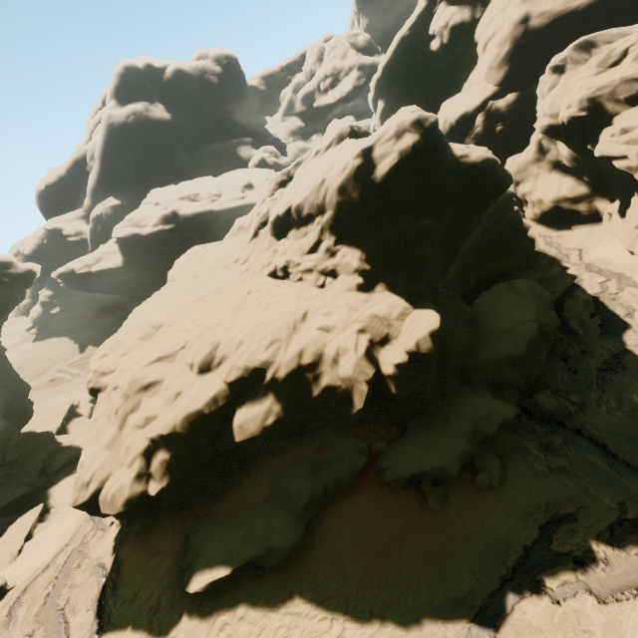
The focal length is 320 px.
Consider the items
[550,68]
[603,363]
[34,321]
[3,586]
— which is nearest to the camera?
[603,363]

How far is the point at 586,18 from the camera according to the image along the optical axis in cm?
2339

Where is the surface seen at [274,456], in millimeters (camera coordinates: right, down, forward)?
(-1762, 5445, 12672)

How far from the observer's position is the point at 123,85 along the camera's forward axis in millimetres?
73625

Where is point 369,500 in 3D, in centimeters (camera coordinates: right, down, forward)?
(171, 620, 1087)

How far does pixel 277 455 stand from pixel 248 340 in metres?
4.76

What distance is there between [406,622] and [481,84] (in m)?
38.1

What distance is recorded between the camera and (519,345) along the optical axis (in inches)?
514

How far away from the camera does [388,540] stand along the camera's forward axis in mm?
10039

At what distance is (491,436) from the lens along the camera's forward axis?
1137cm

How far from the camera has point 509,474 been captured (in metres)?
10.6

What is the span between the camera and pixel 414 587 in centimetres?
912

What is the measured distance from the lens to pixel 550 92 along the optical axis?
66.8 feet

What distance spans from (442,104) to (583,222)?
62.8 ft

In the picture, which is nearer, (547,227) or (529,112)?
(547,227)

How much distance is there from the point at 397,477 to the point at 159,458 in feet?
28.3

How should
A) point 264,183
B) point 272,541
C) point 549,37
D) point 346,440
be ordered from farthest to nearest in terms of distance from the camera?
point 264,183 → point 549,37 → point 346,440 → point 272,541

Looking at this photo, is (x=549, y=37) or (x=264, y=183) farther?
(x=264, y=183)

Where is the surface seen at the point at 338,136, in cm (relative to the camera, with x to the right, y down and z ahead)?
(112, -1054, 1838)

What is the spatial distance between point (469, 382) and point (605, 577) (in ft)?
21.6

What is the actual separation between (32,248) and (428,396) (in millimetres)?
92329

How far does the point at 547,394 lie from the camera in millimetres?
12055
